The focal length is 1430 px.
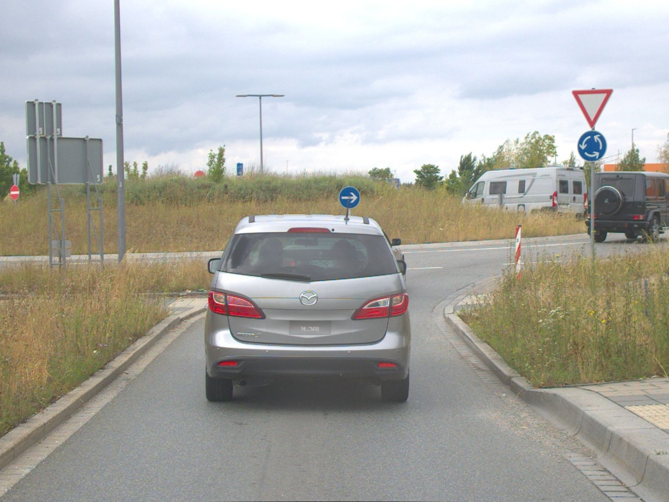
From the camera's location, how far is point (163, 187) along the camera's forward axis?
44.6 metres

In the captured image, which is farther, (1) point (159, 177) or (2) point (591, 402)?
(1) point (159, 177)

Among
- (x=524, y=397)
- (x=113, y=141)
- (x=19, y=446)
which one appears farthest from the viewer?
(x=113, y=141)

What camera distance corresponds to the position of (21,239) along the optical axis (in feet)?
124

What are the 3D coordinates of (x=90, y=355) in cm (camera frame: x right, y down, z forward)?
(-237, 101, 1389)

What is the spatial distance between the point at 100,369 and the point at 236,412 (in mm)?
2327

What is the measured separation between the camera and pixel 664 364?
12493 millimetres

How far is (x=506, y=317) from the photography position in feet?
57.9

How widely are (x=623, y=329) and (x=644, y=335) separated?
0.96 feet

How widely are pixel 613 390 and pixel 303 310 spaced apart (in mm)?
2687

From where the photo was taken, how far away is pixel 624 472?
8939 millimetres

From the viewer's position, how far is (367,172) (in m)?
47.5

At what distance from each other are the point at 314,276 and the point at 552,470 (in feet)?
10.1

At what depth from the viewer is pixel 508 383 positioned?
45.7 ft

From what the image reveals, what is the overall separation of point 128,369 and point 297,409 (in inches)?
116

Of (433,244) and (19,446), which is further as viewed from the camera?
(433,244)

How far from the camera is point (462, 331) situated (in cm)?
1892

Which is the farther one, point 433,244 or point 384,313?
point 433,244

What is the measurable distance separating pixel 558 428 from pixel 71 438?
11.9 ft

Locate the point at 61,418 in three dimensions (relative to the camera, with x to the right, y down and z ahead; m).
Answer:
(-2.01, 1.23, 10.53)

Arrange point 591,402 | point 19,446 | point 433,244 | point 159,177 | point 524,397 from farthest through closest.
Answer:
point 159,177 → point 433,244 → point 524,397 → point 591,402 → point 19,446

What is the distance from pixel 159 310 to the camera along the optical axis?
716 inches

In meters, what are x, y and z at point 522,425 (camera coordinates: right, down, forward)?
(1.45, 1.33, 11.04)
